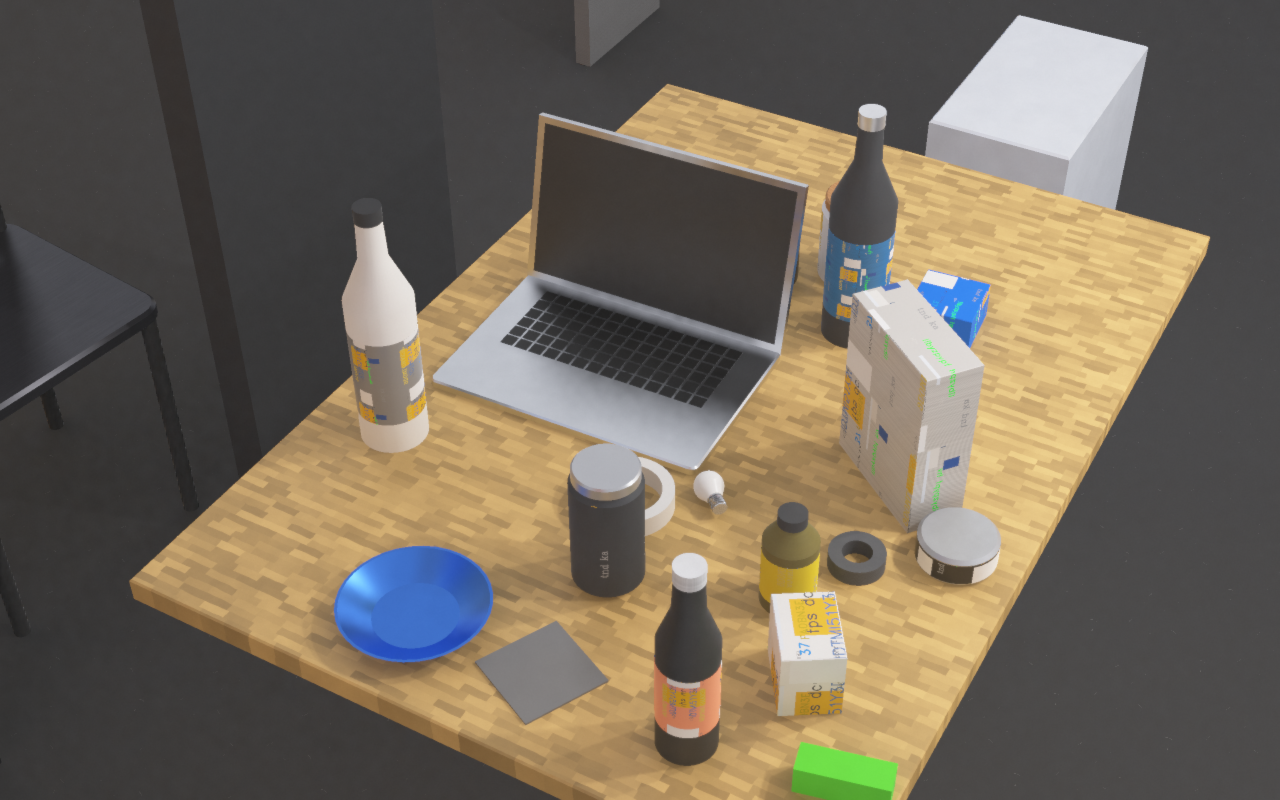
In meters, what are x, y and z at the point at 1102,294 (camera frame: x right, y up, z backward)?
(0.567, 0.129, -2.155)

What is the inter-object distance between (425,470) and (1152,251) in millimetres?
970

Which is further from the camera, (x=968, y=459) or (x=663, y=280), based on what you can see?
(x=663, y=280)

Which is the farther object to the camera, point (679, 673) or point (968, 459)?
point (968, 459)

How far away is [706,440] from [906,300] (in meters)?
0.281

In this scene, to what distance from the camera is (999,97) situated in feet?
9.973

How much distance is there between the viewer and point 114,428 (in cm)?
338.1

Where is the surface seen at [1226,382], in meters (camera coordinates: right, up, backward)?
(1.156, 0.034, -3.467)

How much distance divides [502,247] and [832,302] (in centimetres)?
44.9

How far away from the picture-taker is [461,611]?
1.752m

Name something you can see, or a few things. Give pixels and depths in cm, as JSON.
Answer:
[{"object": "bottle", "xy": [383, 341], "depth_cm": 184.0}, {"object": "bulb", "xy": [711, 490], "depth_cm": 185.4}]

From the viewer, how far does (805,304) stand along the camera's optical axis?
7.030ft

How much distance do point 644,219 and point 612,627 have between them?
544mm

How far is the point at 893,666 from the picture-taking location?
5.581 ft

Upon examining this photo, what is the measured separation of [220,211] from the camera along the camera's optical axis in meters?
2.696

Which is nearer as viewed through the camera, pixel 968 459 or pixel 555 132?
pixel 968 459

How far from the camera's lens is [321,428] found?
197.3cm

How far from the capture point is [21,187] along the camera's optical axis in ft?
13.196
